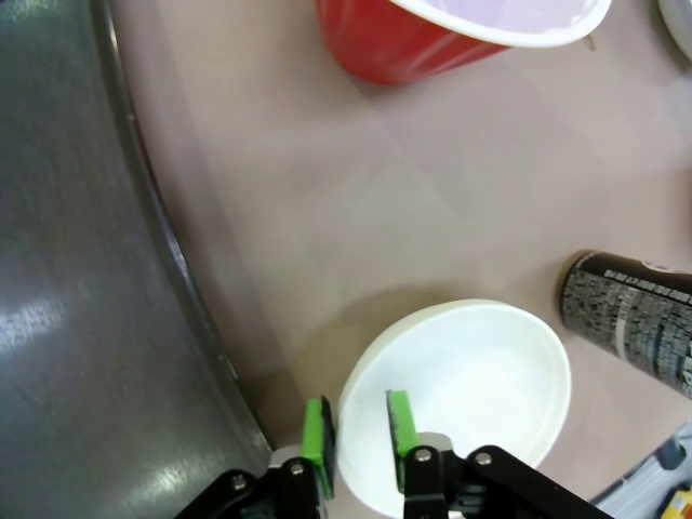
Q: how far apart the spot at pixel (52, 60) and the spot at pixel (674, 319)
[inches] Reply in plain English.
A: A string stretched from the spot at pixel (52, 60) to the spot at pixel (674, 319) would measure 11.7 inches.
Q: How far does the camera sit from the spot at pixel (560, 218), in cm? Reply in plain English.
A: The spot at pixel (560, 218) lies at roughly 20.6 centimeters from the camera.
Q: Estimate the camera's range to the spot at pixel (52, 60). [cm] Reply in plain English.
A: From the lens, the spot at pixel (52, 60) is about 12.7 centimeters away.
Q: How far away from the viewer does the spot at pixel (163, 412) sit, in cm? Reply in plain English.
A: Relative to the camera, the spot at pixel (163, 412) sits at a depth of 17.0 centimeters.
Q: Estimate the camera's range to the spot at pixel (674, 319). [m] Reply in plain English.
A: The z-distance from the camera to the spot at pixel (674, 319) is 0.121 meters.
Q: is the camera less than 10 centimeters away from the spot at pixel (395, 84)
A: No.
